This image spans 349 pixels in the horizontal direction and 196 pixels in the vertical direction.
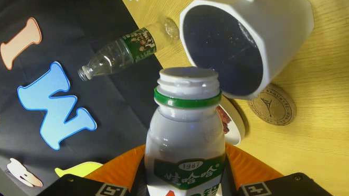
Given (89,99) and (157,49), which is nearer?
(157,49)

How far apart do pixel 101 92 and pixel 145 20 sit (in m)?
0.366

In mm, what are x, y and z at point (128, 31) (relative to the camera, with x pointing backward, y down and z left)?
(-656, -316, 198)

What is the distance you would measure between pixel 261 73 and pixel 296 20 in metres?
0.053

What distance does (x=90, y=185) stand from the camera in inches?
2.87

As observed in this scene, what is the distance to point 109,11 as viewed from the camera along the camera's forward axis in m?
0.636

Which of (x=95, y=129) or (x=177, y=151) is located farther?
(x=95, y=129)

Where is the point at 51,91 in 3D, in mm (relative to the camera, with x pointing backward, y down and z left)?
(-603, -10, 528)

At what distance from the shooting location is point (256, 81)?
0.287 feet

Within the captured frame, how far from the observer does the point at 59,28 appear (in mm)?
596

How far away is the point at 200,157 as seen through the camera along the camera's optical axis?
3.87 inches

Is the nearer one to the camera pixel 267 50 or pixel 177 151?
pixel 267 50

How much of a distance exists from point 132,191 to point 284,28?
134 mm

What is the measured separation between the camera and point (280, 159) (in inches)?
11.63

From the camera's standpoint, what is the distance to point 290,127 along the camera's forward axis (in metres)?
0.223

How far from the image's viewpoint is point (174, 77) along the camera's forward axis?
3.63 inches

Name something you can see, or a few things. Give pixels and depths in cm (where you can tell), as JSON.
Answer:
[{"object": "round brown cork coaster", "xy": [272, 105], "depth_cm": 22.2}, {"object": "clear plastic water bottle", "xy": [126, 50]}, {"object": "small white dish", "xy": [231, 121]}, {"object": "small cloudy-white plastic drink bottle", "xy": [185, 142], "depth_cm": 9.7}, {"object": "white faceted ceramic cup", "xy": [266, 32], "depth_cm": 6.5}]

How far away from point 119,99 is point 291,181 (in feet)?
2.138
